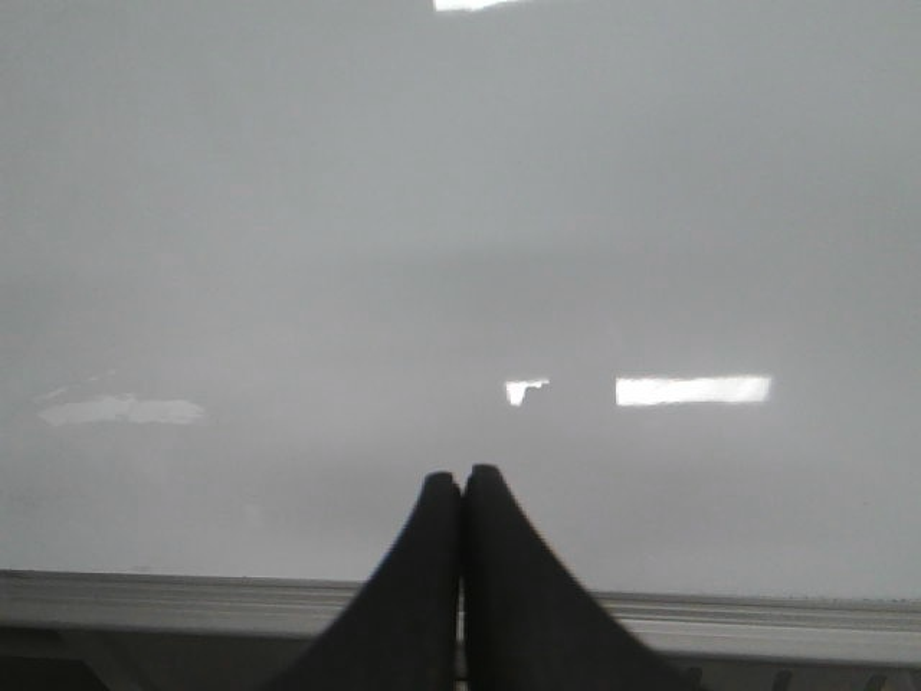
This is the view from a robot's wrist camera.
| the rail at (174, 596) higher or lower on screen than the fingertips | lower |
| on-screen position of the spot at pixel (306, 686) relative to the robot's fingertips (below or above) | below |
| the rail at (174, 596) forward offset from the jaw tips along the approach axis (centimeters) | 11.5 |
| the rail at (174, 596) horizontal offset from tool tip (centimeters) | left by 10.7 |
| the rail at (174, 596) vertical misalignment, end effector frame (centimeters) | down by 11.4 |
